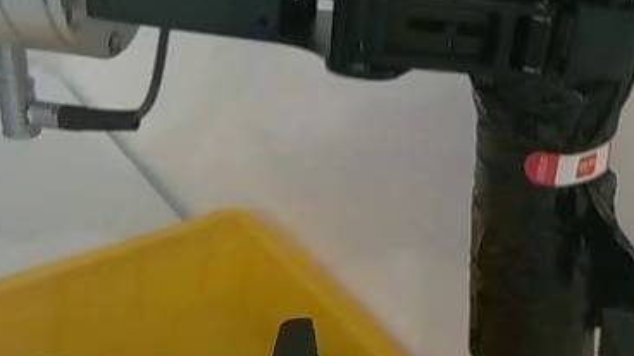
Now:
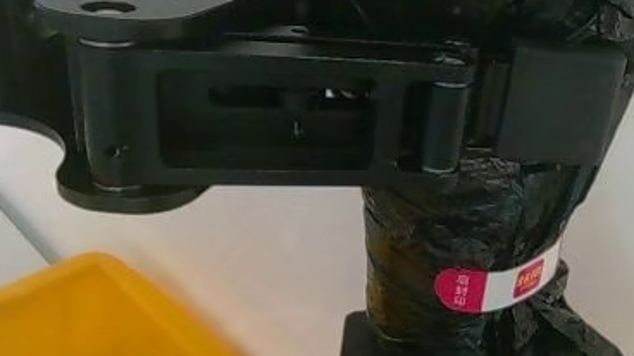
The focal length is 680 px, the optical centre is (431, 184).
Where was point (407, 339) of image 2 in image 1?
[499, 210]
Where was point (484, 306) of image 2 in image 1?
[557, 182]
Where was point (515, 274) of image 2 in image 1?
[577, 159]
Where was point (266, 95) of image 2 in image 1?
[434, 29]
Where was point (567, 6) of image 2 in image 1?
out of view
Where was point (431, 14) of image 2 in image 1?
out of view
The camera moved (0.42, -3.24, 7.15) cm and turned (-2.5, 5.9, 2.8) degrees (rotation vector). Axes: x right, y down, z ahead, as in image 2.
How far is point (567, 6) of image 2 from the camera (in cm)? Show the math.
Match in image 1: out of view, so can't triangulate
Depth by eye ≈ 11.1 cm
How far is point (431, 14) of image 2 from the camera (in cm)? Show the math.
Match in image 1: out of view, so can't triangulate
Depth by eye ≈ 11.0 cm
